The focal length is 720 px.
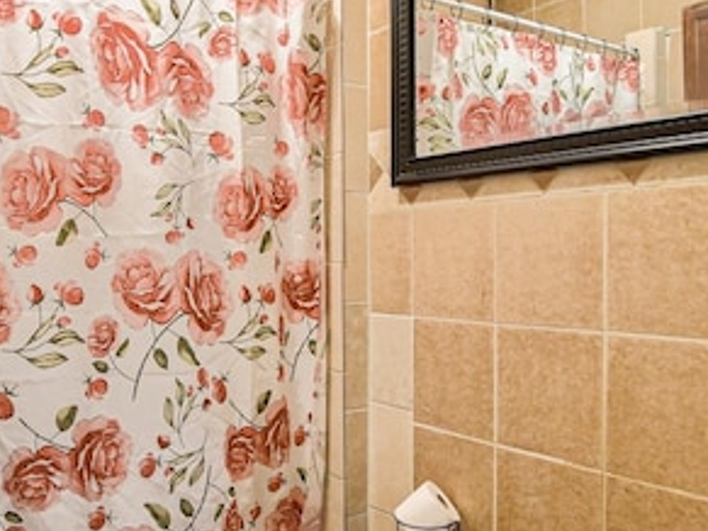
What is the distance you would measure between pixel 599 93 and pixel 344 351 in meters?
0.92

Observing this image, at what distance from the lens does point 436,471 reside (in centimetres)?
179

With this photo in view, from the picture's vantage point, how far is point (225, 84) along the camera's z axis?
71.2 inches

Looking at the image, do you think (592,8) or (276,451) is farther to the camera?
(276,451)

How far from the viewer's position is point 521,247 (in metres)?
1.60

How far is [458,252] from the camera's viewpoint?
1.74 meters

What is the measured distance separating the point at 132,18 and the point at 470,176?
0.86 meters

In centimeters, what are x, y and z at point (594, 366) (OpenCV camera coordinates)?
(47, 20, 146)

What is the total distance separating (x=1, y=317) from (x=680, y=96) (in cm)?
140

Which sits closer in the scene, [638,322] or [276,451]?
[638,322]

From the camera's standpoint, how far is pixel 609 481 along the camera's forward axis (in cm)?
143

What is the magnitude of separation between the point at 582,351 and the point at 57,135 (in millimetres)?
1203

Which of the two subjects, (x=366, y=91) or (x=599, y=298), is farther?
(x=366, y=91)

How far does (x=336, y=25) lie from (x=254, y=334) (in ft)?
2.88

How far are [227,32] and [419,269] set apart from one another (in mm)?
765

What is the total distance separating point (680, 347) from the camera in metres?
1.33

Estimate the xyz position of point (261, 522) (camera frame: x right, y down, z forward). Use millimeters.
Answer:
(-252, 691, 1907)

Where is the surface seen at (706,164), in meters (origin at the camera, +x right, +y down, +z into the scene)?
(0.60, -0.17, 1.30)

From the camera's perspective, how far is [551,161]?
1.52 metres

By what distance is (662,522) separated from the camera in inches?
53.1

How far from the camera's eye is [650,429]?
1368 mm
